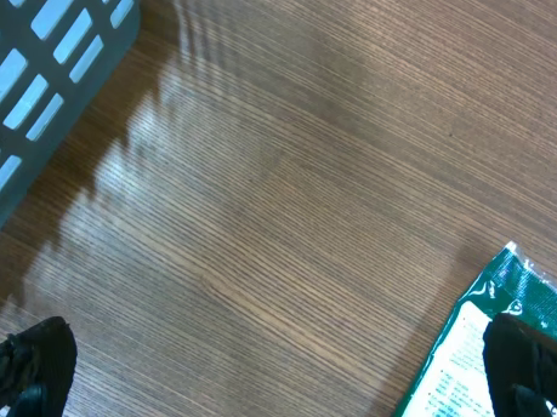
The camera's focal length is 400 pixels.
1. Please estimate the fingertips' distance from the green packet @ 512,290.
About 215 mm.
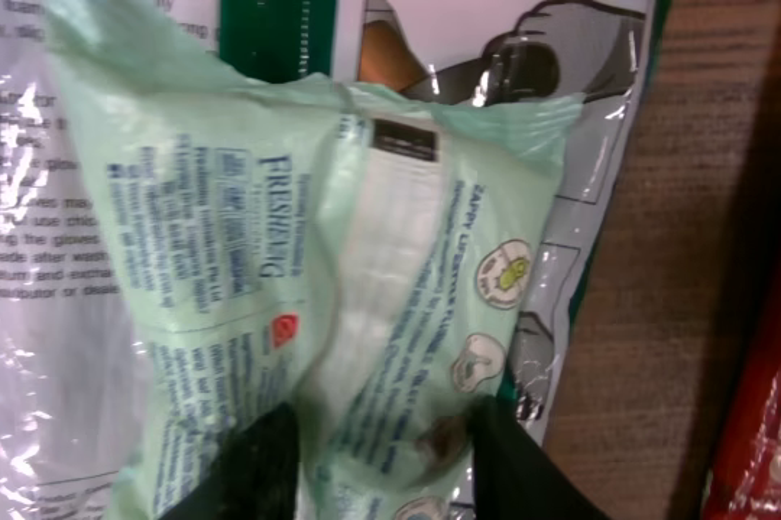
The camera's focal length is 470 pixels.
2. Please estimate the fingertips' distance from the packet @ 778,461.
About 100 mm.
